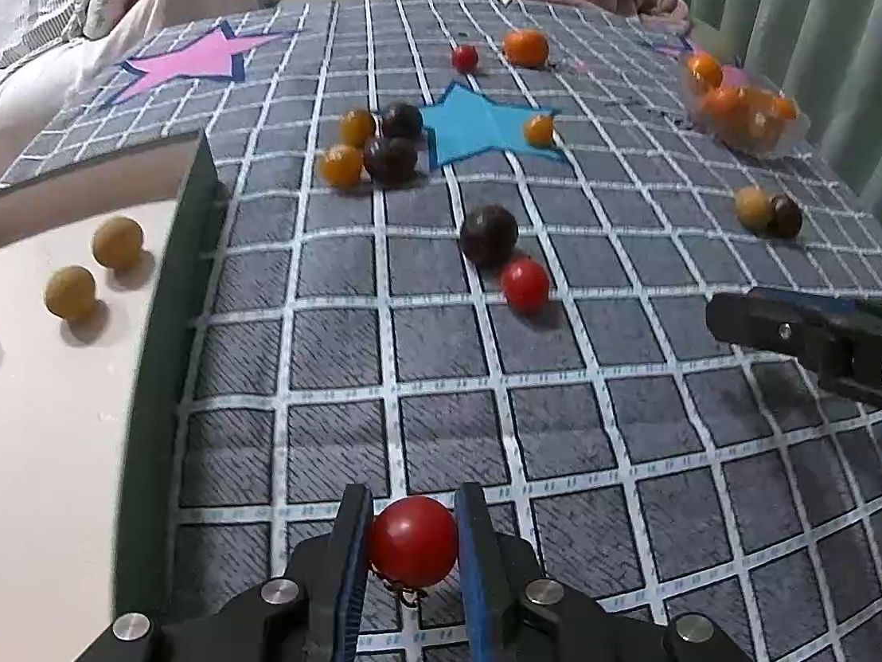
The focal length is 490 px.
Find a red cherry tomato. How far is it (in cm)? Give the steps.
Location: (414, 541)
Edges: (382, 510), (446, 578)
Apparent size = √((446 − 382)² + (578 − 510)²) = 93 px
True size ≈ 2.2 cm
Depth = focal length × true size / apparent size = 490 × 2.2 / 93 = 11.6 cm
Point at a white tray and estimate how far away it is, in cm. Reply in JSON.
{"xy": [12, 505], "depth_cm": 13.8}
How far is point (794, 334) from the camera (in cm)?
12.1
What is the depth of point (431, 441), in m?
0.164
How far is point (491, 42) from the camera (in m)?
0.395
